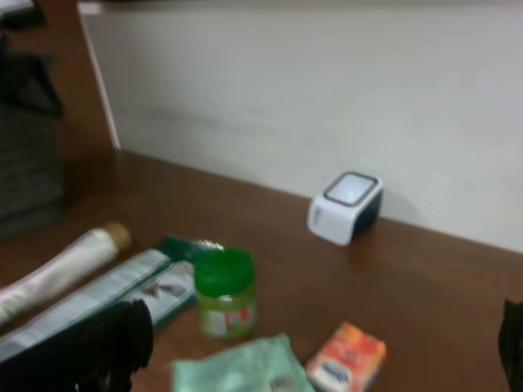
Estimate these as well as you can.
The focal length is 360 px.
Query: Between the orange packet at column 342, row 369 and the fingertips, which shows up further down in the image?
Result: The orange packet at column 342, row 369.
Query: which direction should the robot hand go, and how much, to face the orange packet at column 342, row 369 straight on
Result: Right by 2.4 centimetres / down by 22.1 centimetres.
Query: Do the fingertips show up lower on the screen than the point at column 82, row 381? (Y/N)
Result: N.
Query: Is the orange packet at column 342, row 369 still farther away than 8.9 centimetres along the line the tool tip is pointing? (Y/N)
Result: Y.
